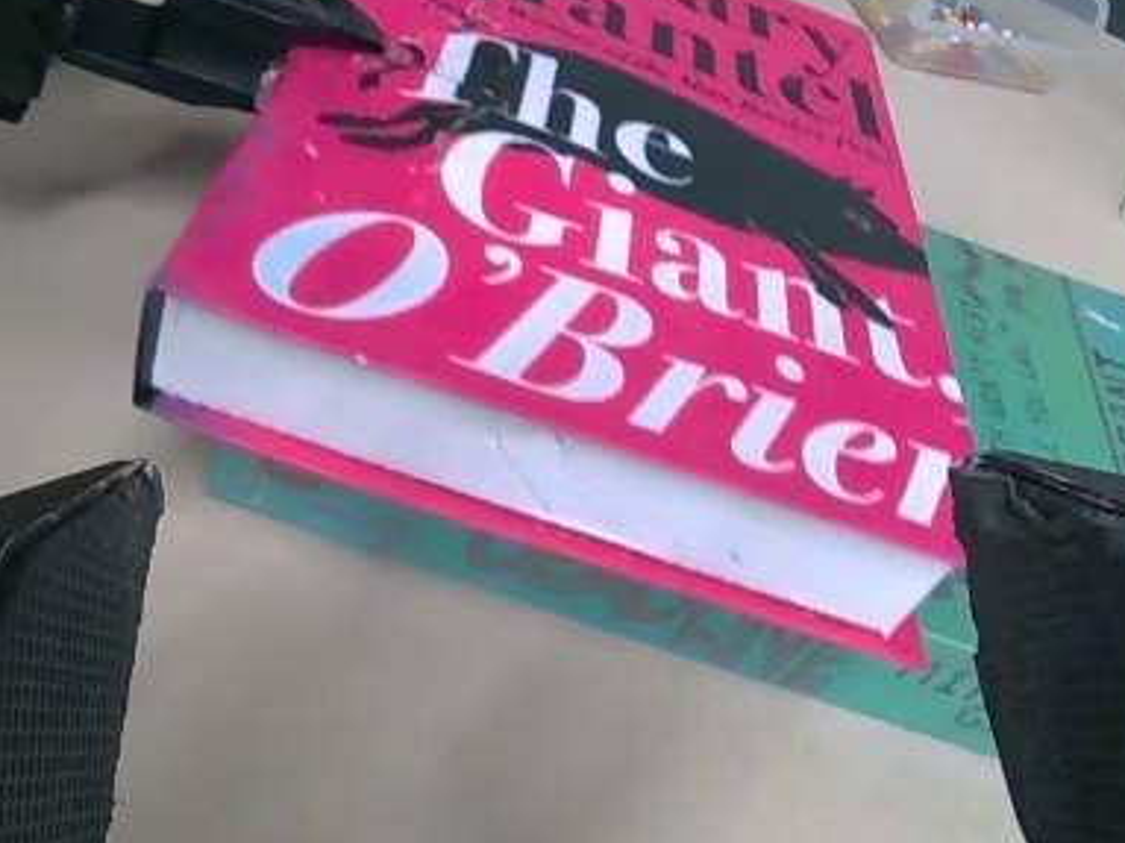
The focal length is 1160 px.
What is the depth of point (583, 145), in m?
0.28
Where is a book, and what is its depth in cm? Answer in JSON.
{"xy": [562, 277], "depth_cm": 24.4}
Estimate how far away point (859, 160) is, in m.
0.32
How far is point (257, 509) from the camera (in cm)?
25.3
